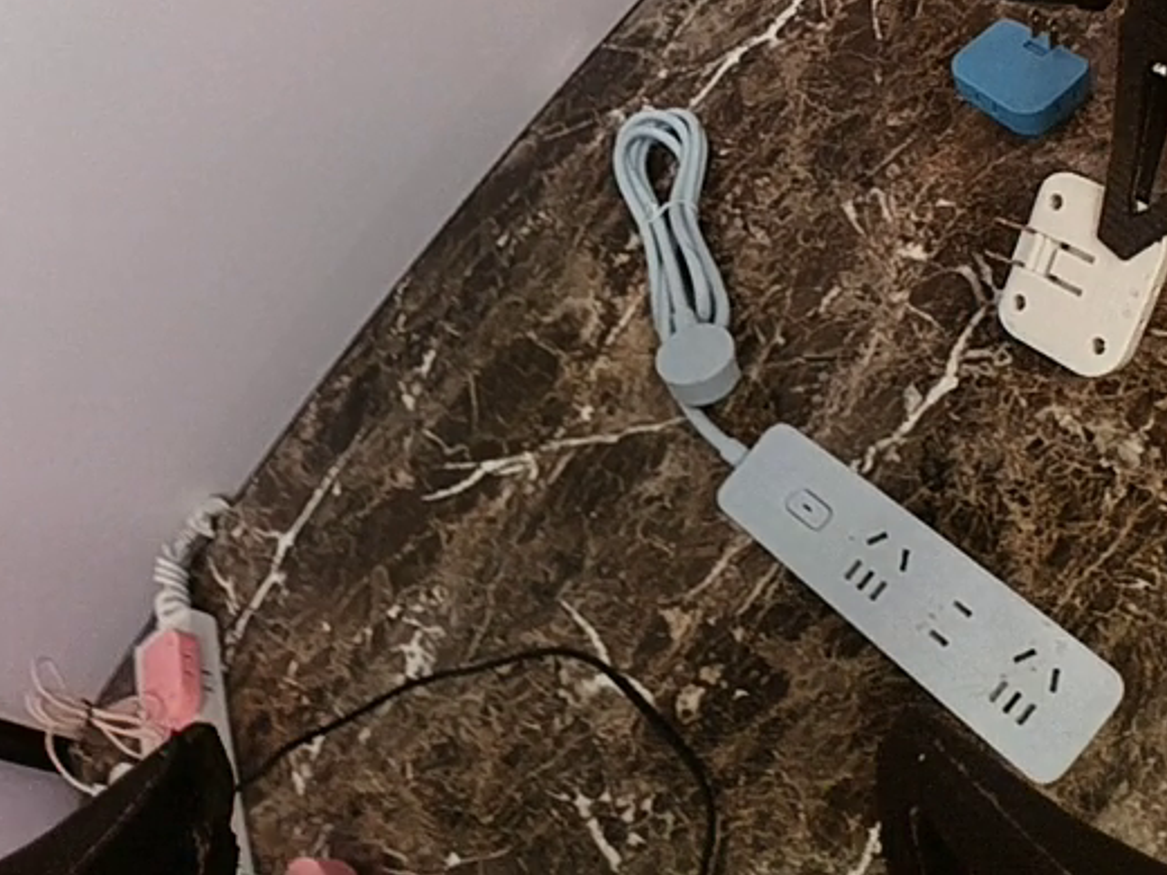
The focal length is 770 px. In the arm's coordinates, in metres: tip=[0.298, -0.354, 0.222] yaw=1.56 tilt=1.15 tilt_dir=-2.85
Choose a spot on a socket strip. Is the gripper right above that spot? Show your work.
Socket strip: at (1031, 689)
Going straight down, the gripper lands at: (877, 791)
Offset right in the picture ≈ 0.062 m
Offset up in the picture ≈ 0.020 m
Picture right, in the arm's axes = (cos(yaw), sin(yaw)) = (cos(1.56), sin(1.56)) = (0.011, 1.000)
Picture up, in the arm's axes = (-sin(yaw), cos(yaw)) = (-1.000, 0.011)
Move = offset right × picture right + offset up × picture up = 0.062 × (0.011, 1.000) + 0.020 × (-1.000, 0.011) = (-0.019, 0.062) m
Goal = tip + move = (0.298, -0.354) + (-0.019, 0.062) = (0.279, -0.292) m
Distance to move = √((-0.019)² + 0.062²) = 0.065 m
Lined up (within 0.02 m)? 0.065 ≥ 0.02, so no
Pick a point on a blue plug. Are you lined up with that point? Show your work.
Blue plug: at (1015, 77)
Going straight down, the gripper lands at: (877, 791)
Offset right in the picture ≈ 0.157 m
Offset up in the picture ≈ 0.286 m
Picture right, in the arm's axes = (cos(yaw), sin(yaw)) = (cos(1.56), sin(1.56)) = (0.011, 1.000)
Picture up, in the arm's axes = (-sin(yaw), cos(yaw)) = (-1.000, 0.011)
Move = offset right × picture right + offset up × picture up = 0.157 × (0.011, 1.000) + 0.286 × (-1.000, 0.011) = (-0.284, 0.160) m
Goal = tip + move = (0.298, -0.354) + (-0.284, 0.160) = (0.014, -0.194) m
Distance to move = √((-0.284)² + 0.160²) = 0.326 m
Lined up (within 0.02 m)? 0.326 ≥ 0.02, so no
